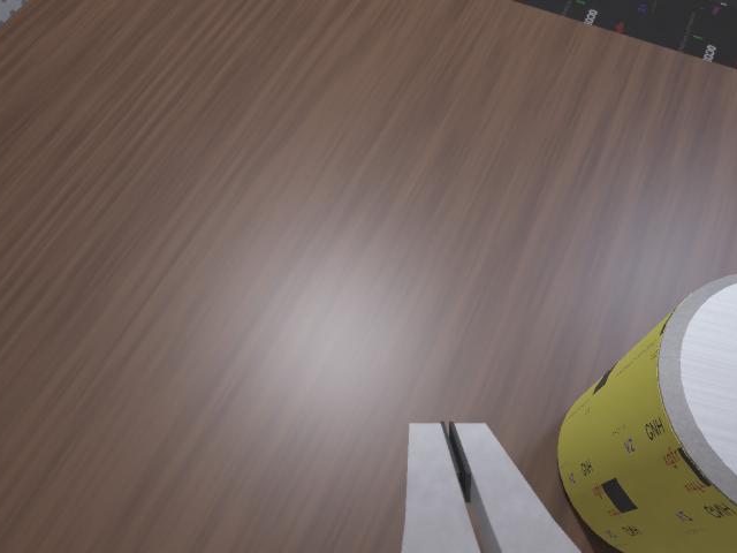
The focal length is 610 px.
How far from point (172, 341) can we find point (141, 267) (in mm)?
45

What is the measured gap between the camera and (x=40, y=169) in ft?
1.086

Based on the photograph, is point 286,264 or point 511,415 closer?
point 511,415

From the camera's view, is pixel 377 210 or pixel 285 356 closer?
pixel 285 356

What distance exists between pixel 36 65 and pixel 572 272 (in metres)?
0.333

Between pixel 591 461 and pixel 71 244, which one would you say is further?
pixel 71 244

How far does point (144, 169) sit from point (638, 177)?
0.265 meters

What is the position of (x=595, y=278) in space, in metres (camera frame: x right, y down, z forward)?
(0.111, 0.001, 0.299)

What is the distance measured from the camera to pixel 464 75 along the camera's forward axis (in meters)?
0.361

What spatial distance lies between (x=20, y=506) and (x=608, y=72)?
37.4 cm

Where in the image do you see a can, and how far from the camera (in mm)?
(722, 425), 156 mm

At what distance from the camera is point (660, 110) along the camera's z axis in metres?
0.348

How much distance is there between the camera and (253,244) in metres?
0.309

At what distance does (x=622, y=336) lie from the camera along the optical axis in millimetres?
285

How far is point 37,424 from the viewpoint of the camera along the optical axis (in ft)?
0.877

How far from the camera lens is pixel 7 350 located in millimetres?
283

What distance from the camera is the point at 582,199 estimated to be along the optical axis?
0.320 meters

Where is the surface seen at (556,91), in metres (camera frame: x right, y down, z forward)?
(0.109, -0.107, 0.354)
